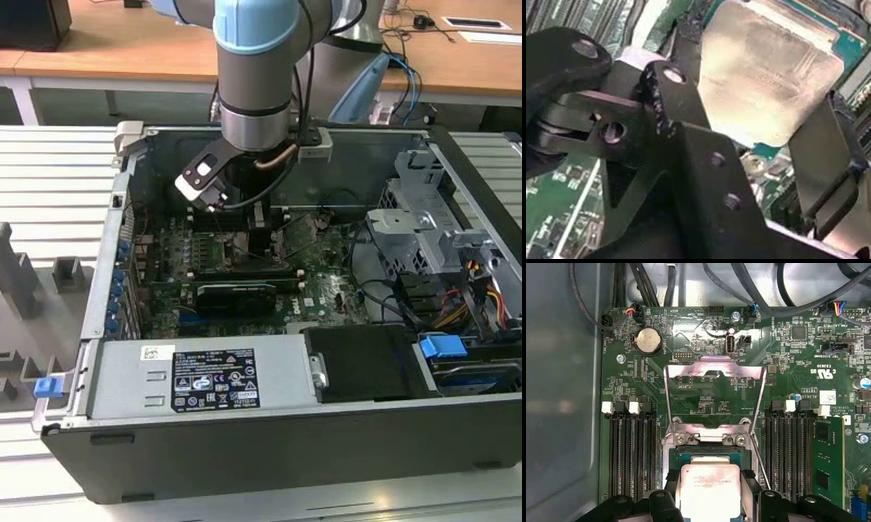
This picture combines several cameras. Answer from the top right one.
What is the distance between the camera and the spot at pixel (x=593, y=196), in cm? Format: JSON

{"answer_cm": 20.4}

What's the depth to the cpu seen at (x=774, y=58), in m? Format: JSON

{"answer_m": 0.141}

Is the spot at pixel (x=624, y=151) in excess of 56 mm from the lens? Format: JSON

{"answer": true}

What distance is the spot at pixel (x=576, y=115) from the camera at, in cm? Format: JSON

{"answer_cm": 10.1}

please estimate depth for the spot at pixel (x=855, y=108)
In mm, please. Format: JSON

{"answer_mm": 172}

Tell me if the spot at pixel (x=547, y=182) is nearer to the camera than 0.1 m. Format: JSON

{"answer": false}

